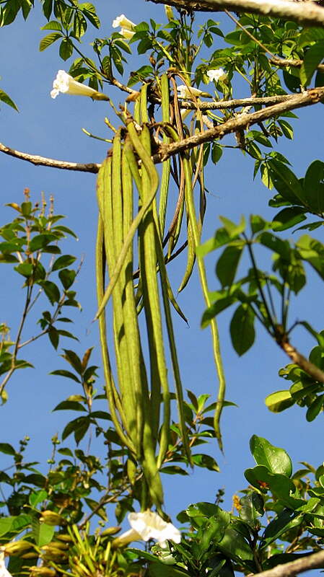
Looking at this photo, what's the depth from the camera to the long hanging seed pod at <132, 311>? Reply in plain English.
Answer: It's 111.3 cm away.
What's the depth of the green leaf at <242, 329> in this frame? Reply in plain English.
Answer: Approximately 101.9 cm.
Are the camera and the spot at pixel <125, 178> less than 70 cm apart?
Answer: No
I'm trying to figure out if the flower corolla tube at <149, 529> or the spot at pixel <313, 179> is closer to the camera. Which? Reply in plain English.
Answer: Pretty sure it's the flower corolla tube at <149, 529>.
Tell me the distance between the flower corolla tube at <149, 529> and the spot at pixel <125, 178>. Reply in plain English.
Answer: It's about 44.9 cm.
